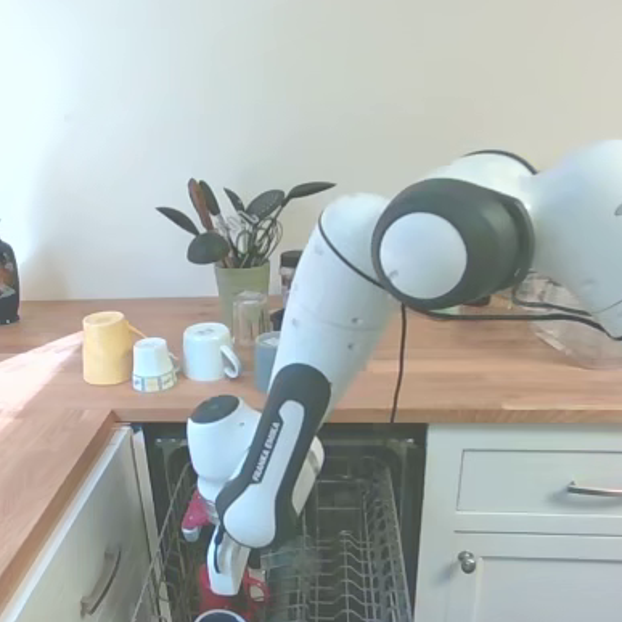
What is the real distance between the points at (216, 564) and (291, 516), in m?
0.167
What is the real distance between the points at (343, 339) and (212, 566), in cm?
37.2
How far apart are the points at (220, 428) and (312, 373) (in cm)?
19.2
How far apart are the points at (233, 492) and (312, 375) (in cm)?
18.2
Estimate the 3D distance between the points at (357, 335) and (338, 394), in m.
0.066
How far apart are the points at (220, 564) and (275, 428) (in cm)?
26.2
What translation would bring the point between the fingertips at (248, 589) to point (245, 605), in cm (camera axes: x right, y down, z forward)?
-0.7, 0.4, -5.7
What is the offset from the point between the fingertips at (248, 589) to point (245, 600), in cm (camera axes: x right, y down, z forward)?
-0.8, -0.4, -6.1
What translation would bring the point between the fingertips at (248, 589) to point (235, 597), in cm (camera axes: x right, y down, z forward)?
-2.2, -1.1, -6.7
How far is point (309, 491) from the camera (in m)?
0.783
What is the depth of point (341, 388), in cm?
67.3
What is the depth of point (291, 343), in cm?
67.9
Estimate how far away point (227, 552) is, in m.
0.856
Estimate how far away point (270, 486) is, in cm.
72.0
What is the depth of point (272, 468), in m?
0.710
